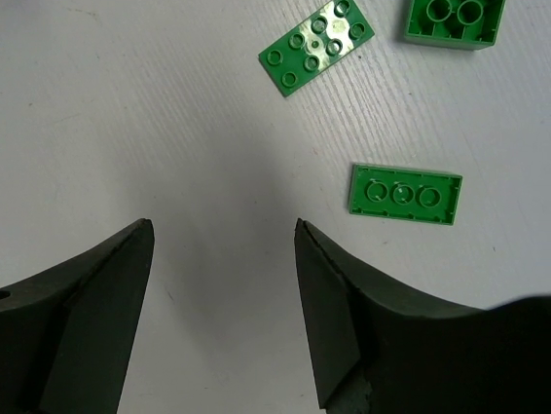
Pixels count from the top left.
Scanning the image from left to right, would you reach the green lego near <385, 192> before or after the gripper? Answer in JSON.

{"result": "after"}

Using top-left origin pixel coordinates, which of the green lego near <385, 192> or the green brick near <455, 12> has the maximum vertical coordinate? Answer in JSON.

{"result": "the green lego"}

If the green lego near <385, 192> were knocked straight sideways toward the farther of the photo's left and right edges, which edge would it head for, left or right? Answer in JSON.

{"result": "left"}

